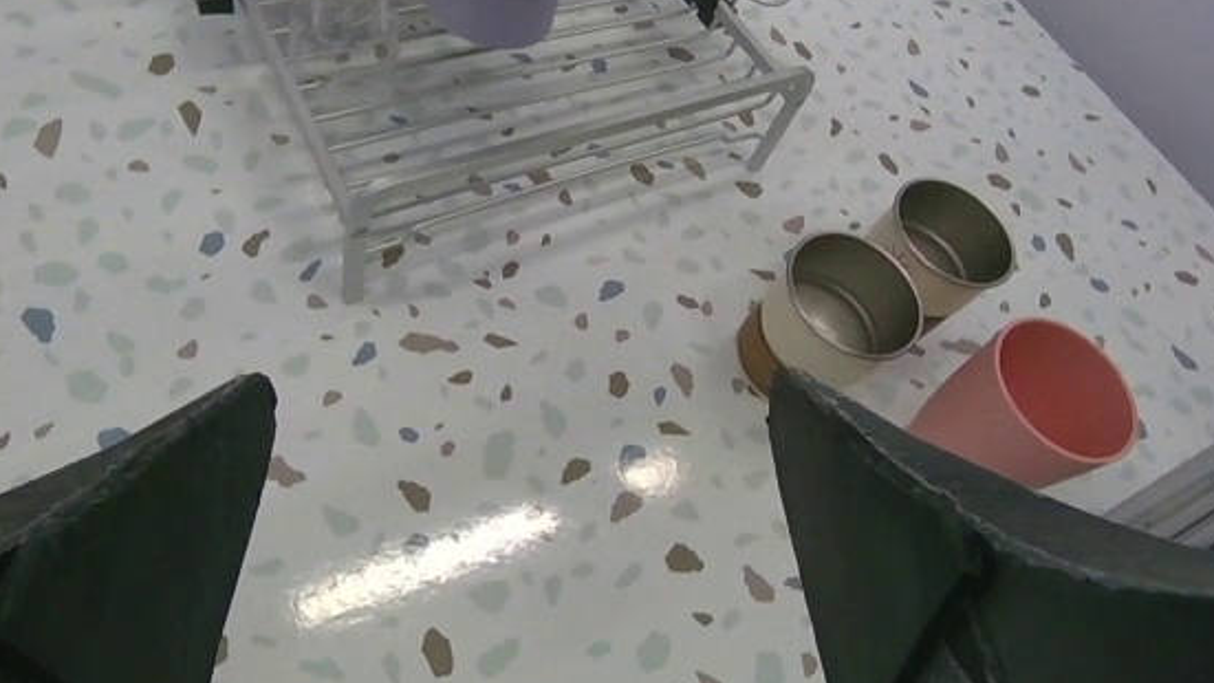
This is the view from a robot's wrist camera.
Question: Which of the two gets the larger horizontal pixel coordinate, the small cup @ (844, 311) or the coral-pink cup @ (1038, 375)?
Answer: The coral-pink cup.

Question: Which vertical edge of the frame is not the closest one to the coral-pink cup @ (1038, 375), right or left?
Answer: Left.

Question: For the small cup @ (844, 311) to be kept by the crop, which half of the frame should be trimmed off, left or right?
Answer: Left.

